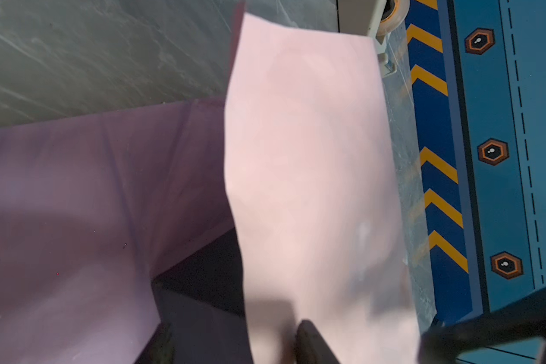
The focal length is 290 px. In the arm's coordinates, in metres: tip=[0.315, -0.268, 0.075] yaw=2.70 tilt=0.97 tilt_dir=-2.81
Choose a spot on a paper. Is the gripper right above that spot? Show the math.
Paper: pixel (293, 280)
Where the gripper would land: (233, 340)
Error right in the image ≈ 0.013 m
Error up in the image ≈ 0.017 m
Image right, in the arm's axes = (cos(yaw), sin(yaw)) = (cos(2.70), sin(2.70)) = (-0.904, 0.427)
Image up, in the arm's axes = (-sin(yaw), cos(yaw)) = (-0.427, -0.904)
Move = error right · image right + error up · image up = 0.013 · (-0.904, 0.427) + 0.017 · (-0.427, -0.904) = (-0.019, -0.010) m
Goal = tip + move = (0.315, -0.268) + (-0.019, -0.010) = (0.296, -0.278) m
Length of the move = √((-0.019)² + (-0.010)²) = 0.021 m
Lined up (within 0.02 m)? 0.021 ≥ 0.02, so no
